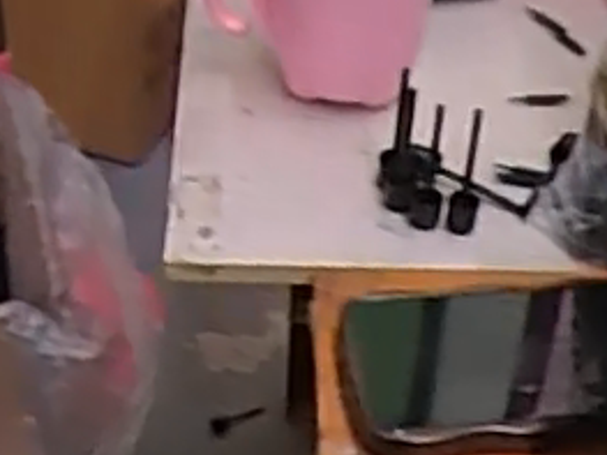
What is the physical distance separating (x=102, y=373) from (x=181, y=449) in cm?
44.0

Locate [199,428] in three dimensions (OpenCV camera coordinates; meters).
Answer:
(-0.113, 0.220, 1.440)

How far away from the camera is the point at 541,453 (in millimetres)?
479

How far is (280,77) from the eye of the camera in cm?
66.0

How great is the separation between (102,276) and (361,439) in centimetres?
67.0

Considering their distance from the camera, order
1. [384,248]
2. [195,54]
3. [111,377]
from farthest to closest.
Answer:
[111,377]
[195,54]
[384,248]

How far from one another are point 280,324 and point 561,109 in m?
0.941

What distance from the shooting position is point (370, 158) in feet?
2.027

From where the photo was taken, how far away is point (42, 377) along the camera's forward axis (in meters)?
0.955

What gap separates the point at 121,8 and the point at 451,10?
0.938 m

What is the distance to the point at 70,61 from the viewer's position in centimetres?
172.9

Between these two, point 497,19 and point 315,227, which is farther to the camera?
point 497,19

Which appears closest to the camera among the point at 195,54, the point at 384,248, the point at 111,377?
the point at 384,248

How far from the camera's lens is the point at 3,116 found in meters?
1.116

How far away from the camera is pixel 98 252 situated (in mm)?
1171

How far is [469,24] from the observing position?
730 millimetres

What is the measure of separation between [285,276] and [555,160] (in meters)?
0.151

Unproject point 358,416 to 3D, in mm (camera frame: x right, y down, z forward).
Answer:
(21, 71, 488)

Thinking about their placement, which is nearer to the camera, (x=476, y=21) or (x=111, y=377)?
(x=476, y=21)

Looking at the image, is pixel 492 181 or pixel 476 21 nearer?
pixel 492 181

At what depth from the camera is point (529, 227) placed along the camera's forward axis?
590 millimetres

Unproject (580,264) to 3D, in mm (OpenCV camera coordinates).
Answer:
(123, 17, 569)

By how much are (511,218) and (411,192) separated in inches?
1.88
